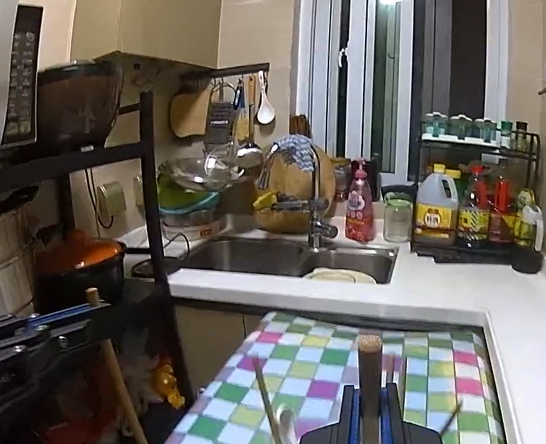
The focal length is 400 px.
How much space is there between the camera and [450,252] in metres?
1.117

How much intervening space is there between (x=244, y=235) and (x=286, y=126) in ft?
1.425

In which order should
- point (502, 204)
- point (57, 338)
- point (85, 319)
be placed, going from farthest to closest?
point (502, 204) → point (85, 319) → point (57, 338)

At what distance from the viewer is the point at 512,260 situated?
1033mm

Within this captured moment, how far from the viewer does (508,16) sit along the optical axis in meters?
1.096

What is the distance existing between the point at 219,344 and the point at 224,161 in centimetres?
70.5

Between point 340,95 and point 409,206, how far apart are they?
0.530 meters

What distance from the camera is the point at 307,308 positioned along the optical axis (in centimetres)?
90.5

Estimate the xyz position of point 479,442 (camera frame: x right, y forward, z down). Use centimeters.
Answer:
(28.7, 44.0, 31.1)

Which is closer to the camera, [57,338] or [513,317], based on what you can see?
[57,338]

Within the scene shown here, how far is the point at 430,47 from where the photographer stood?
1.288 metres

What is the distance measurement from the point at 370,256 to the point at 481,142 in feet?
1.700

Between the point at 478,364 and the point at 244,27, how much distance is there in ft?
4.634

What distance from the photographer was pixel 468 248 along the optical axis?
1.109 m

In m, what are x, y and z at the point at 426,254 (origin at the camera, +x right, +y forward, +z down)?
(0.474, 1.152, 0.094)

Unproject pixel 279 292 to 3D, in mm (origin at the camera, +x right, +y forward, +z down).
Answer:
(15, 941, 169)

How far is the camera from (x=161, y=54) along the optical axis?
118.0 cm

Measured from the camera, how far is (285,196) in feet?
4.219

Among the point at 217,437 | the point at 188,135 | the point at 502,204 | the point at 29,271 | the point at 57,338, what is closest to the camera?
the point at 57,338

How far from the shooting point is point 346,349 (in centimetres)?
73.0

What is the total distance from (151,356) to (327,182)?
80.1cm

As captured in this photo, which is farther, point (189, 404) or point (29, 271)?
point (189, 404)

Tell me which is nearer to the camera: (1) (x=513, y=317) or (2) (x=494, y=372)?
(2) (x=494, y=372)
